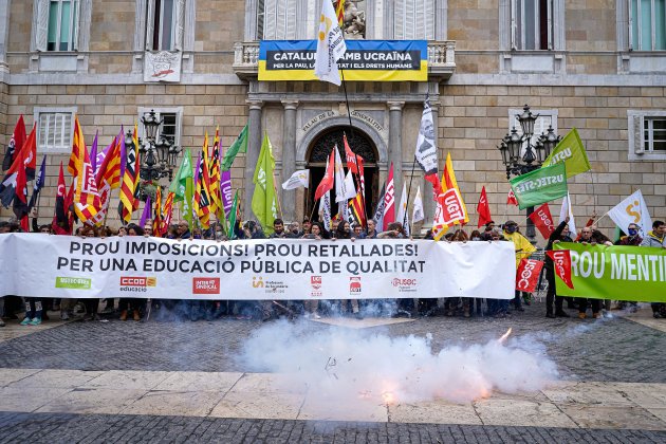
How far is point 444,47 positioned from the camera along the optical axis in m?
19.0

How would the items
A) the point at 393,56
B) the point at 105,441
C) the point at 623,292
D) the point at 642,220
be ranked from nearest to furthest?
the point at 105,441, the point at 623,292, the point at 642,220, the point at 393,56

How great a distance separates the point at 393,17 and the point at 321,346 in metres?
15.2

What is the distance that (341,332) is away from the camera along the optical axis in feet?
28.8

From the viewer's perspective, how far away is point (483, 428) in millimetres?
4711

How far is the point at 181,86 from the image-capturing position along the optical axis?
20.0 meters

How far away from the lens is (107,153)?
35.6 ft

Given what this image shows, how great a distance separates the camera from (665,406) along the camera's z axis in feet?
17.6

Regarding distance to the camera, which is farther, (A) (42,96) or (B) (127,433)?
(A) (42,96)

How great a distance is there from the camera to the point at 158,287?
10.0 metres

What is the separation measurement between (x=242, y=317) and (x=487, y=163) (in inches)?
462

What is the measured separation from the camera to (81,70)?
20.3m

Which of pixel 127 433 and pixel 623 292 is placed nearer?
pixel 127 433

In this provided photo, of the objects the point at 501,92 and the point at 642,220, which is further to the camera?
the point at 501,92

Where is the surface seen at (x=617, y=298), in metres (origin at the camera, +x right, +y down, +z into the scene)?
(5.06, 1.36, 10.06)

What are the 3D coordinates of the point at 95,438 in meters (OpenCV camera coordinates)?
(-1.85, 1.69, 4.42)

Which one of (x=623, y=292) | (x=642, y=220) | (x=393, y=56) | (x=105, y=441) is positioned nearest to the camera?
(x=105, y=441)

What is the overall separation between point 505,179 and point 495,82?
3332 mm

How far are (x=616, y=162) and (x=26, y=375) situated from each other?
18379 mm

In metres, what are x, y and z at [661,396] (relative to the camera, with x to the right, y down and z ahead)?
(3.29, 1.75, 5.68)

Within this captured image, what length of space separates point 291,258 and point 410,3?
43.1ft

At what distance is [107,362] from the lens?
22.9 ft

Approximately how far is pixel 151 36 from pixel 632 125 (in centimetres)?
1691
